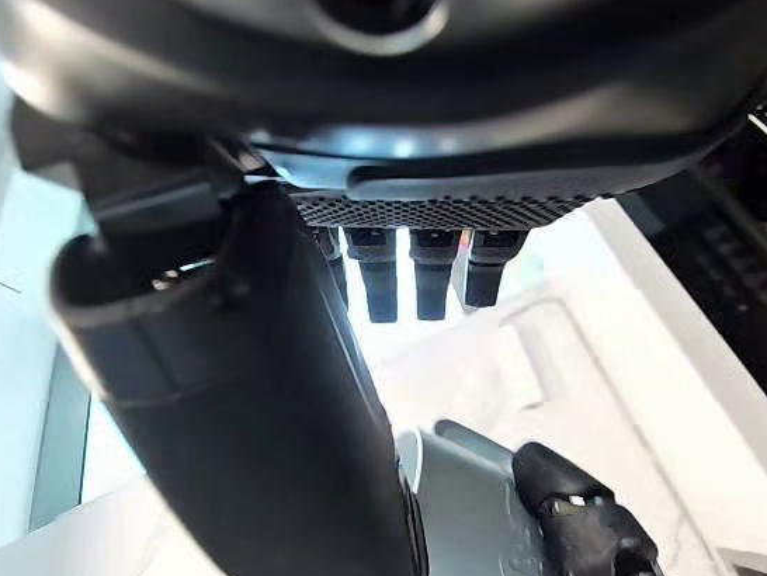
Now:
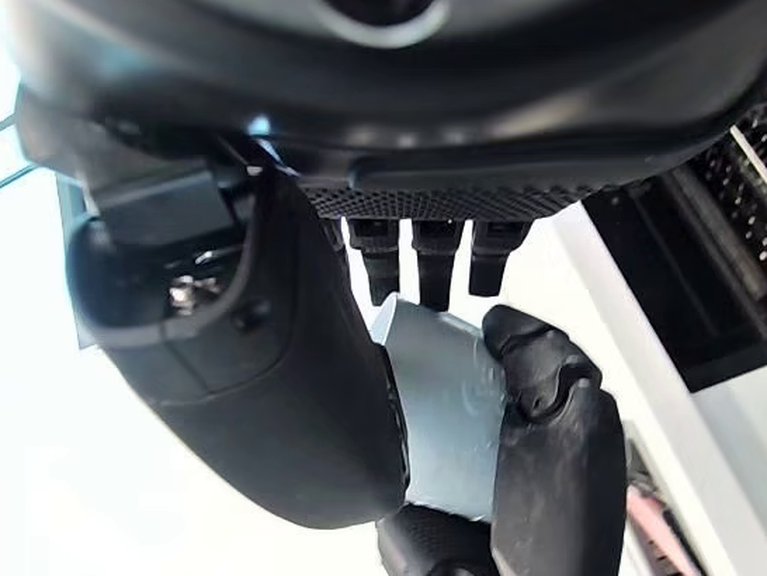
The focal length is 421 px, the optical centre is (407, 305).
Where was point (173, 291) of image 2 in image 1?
moved
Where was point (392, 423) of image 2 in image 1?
on the gripper
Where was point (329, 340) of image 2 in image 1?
on the gripper
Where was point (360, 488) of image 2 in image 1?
on the gripper
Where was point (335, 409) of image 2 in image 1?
on the gripper
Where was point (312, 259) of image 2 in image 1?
on the gripper
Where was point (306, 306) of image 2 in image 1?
on the gripper
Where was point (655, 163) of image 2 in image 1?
on the gripper
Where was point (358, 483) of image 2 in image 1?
on the gripper
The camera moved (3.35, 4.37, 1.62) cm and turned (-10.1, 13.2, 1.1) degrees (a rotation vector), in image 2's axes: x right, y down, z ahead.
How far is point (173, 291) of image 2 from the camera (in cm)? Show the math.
Same point in image 1: it moved, so can't triangulate
Depth ≈ 5.3 cm
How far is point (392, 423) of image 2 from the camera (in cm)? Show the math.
Same point in image 1: it moves with the camera, so can't triangulate
Depth ≈ 9.8 cm
